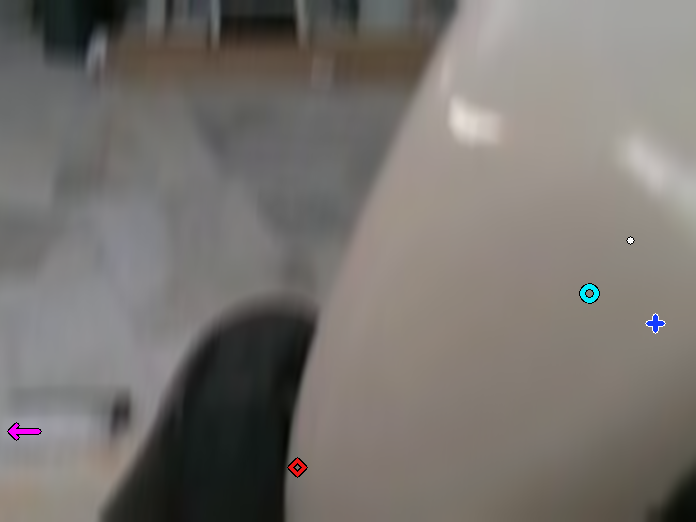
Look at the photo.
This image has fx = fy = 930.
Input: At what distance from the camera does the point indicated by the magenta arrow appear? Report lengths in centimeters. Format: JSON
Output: {"result_cm": 110.9}
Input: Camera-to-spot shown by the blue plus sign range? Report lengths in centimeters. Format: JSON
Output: {"result_cm": 7.3}
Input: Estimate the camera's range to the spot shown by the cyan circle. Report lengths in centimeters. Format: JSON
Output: {"result_cm": 7.3}
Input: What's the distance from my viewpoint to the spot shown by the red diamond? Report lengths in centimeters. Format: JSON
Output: {"result_cm": 6.3}
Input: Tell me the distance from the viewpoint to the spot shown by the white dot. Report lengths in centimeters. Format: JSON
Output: {"result_cm": 7.3}
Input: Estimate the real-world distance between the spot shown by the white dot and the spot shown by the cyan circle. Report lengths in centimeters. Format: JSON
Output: {"result_cm": 0.5}
